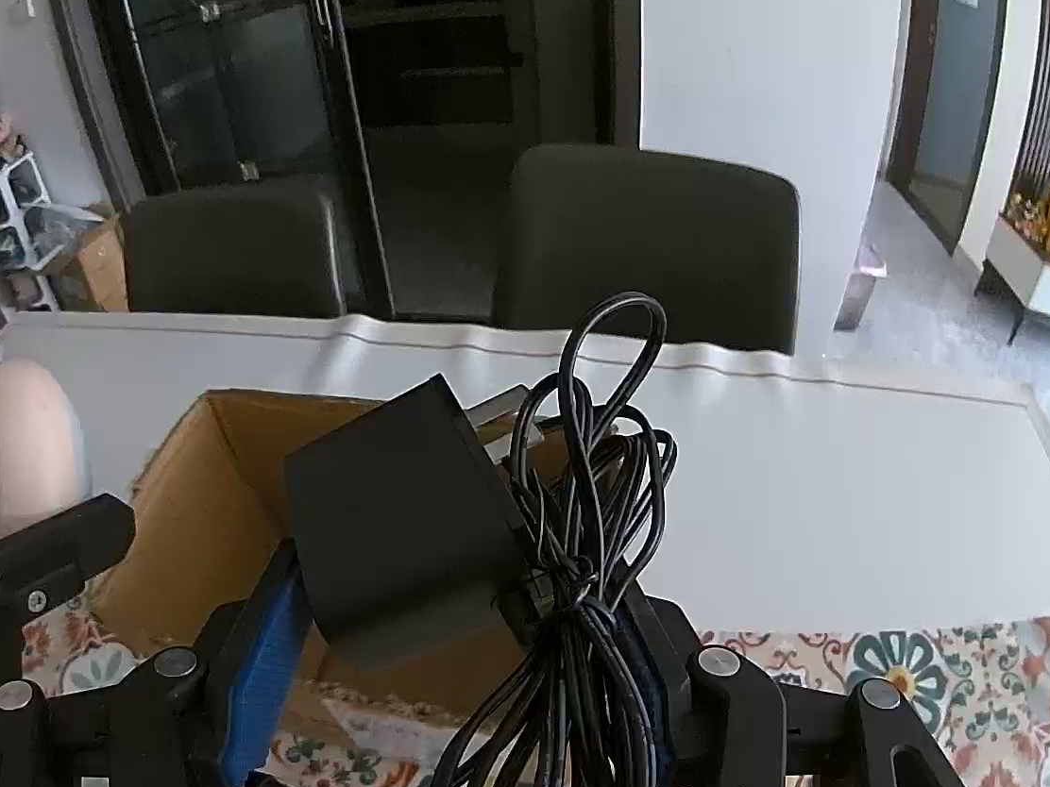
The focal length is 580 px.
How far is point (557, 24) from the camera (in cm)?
120.8
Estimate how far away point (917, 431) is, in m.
0.417
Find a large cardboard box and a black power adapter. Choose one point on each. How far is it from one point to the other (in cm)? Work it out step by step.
Large cardboard box: pixel (208, 501), depth ≈ 32.8 cm
Black power adapter: pixel (407, 527), depth ≈ 10.5 cm
Gap in the image plane ≈ 14.1 cm
Depth gap = 32.8 - 10.5 = 22.3 cm
Distance = sqrt(gap in the image plane^2 + depth gap^2) = sqrt(14.1^2 + 22.3^2) = 26.4 cm
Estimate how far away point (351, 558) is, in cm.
10.3
